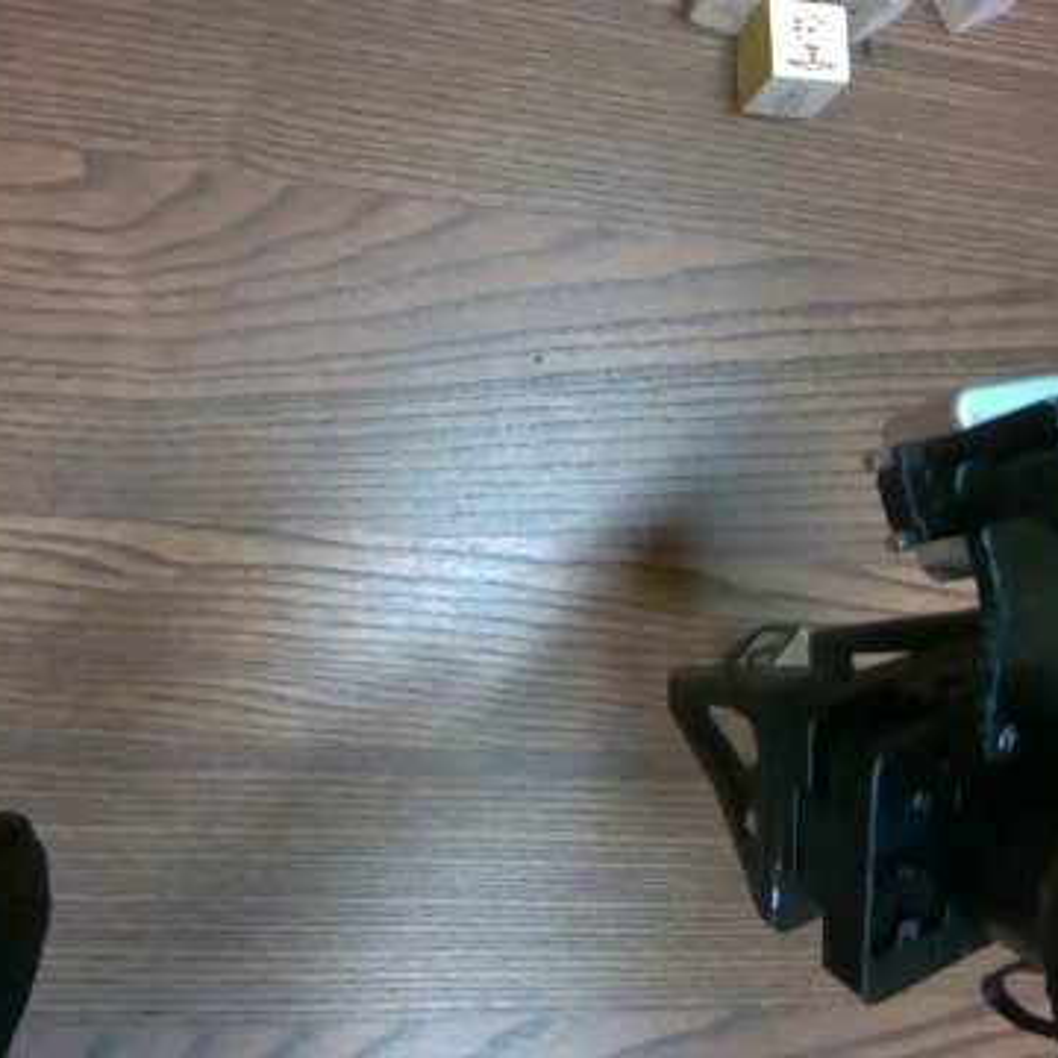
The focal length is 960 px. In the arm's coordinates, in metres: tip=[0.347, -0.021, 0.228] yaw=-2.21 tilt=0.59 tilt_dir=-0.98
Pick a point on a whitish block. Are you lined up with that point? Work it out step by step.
Whitish block: at (792, 45)
Spot straight below the gripper: (373, 691)
Gap right in the picture ~ 0.141 m
Gap up in the picture ~ 0.233 m
Picture right, in the arm's axes = (cos(yaw), sin(yaw)) = (cos(-2.21), sin(-2.21)) = (-0.597, -0.803)
Picture up, in the arm's axes = (-sin(yaw), cos(yaw)) = (0.803, -0.597)
Move = gap right * picture right + gap up * picture up = 0.141 * (-0.597, -0.803) + 0.233 * (0.803, -0.597) = (0.103, -0.252) m
Goal = tip + move = (0.347, -0.021) + (0.103, -0.252) = (0.450, -0.273) m
Length of the move = sqrt(0.103**2 + (-0.252)**2) = 0.272 m
Lined up (within 0.02 m)? 0.272 >= 0.02, so no
